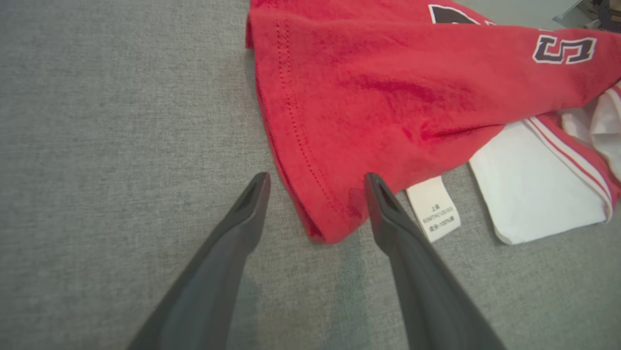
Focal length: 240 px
Q1. Tell me how far into the scene the surface at (282, 153) sits, measured from the camera.
A1. 11.6 cm

Q2. Please estimate how far the surface at (282, 153) lies from the surface at (312, 236).
A2. 4.2 cm

Q3. When you look at this photo, can you tell me which of the two, the surface at (155, 68) or the surface at (110, 284), is positioned farther away from the camera that took it?
A3. The surface at (155, 68)

Q4. Let me know whether the surface at (294, 305) is farther from the camera than 13 cm. Answer yes or no.
A4. No

Q5. quick q: the surface at (402, 271) under 10 cm from the cam? Answer yes or no.
A5. Yes

